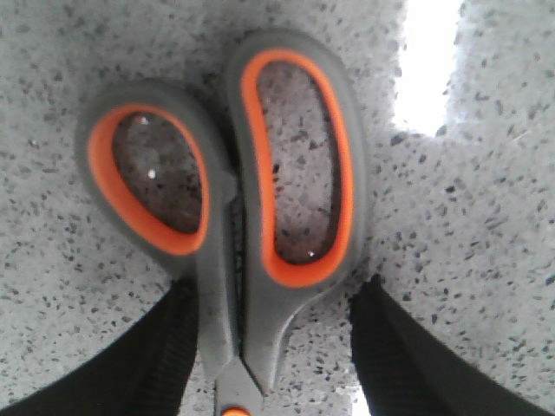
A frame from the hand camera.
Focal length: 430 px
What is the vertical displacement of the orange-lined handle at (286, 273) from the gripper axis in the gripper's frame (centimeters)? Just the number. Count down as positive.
-0.7
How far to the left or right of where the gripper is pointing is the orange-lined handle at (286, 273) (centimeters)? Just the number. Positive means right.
0.3
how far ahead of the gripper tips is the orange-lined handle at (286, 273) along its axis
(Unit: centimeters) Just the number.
0.8
